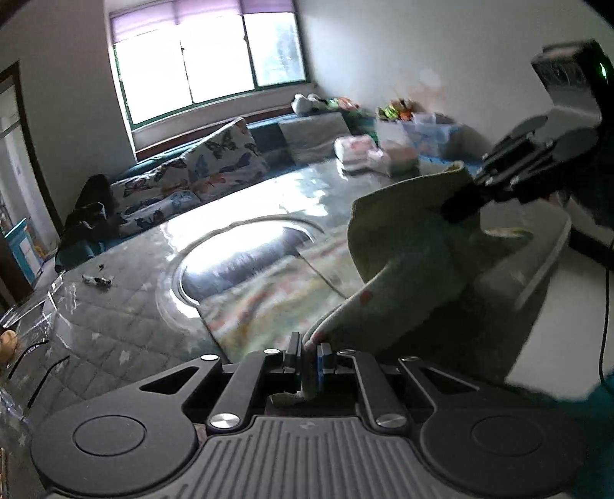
Q1. Tell me the distance between the camera and the grey quilted table at (115, 326). Report lengths in inches. Reply in plain English.
A1. Close to 14.0 in.

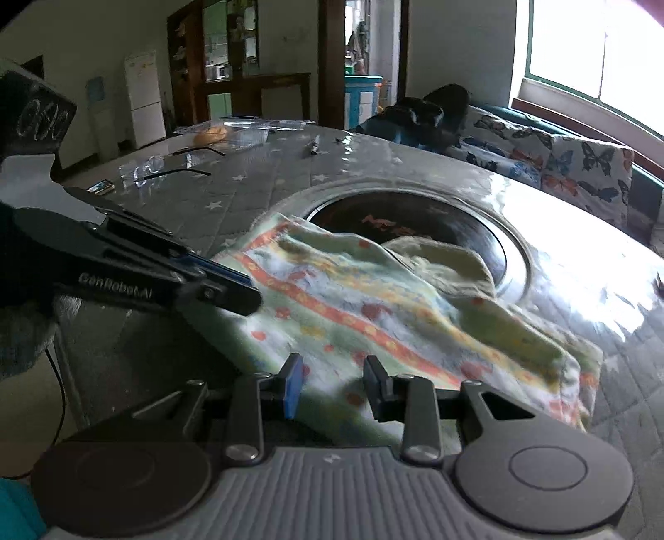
Q2. Tell me the distance between the camera and the point at (536, 143). Report lengths in inches. Reply in plain English.
A2. Close to 52.9 in.

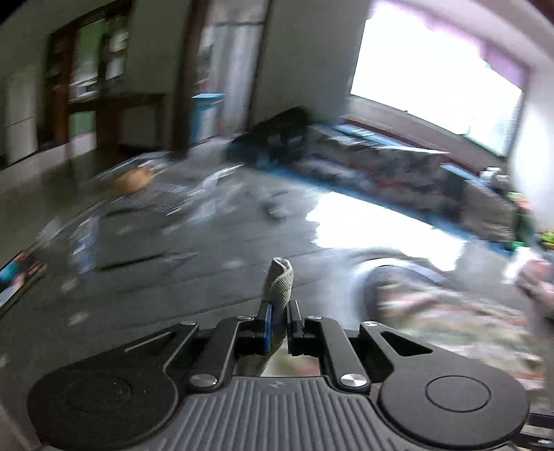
Q3. Tell me the distance between the camera and the point at (91, 148). Report lengths in inches. Reply in plain English.
A3. Close to 101.8 in.

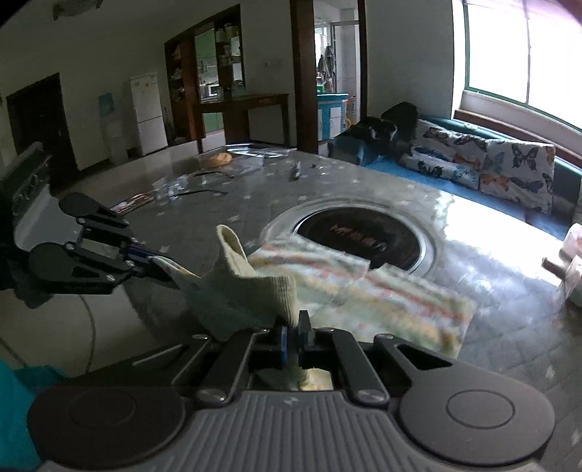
Q4. Tell me the distance between the camera and the round dark inset at (360, 239). Report lengths in inches. Reply in plain English.
A4. Close to 18.5 in.

